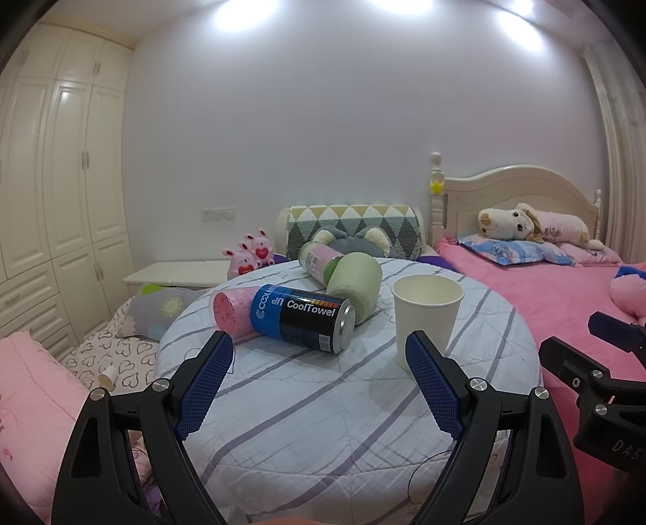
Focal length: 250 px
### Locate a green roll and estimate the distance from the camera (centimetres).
(x=355, y=283), 31 centimeters

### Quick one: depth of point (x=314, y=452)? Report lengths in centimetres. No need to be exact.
Roughly 14 centimeters.

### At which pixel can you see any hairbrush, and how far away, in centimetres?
No hairbrush in this image.

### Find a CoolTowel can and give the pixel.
(x=303, y=323)

